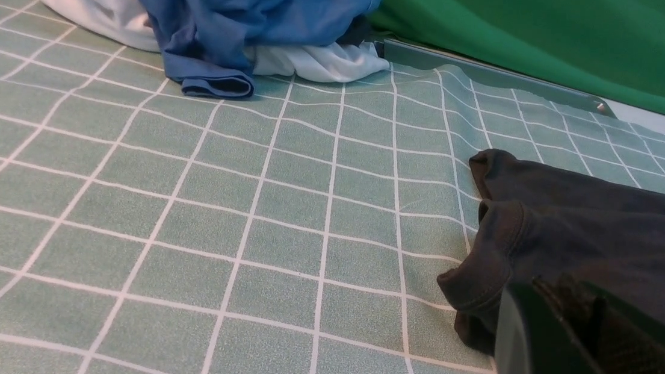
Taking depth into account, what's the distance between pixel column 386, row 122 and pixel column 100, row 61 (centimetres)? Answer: 23.8
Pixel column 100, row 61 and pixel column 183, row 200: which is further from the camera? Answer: pixel column 100, row 61
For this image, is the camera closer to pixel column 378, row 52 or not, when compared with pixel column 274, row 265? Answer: no
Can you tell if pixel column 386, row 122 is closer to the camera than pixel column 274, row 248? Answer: no
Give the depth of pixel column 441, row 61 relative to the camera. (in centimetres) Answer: 61.9
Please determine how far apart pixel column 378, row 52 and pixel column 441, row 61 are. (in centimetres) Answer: 7.6
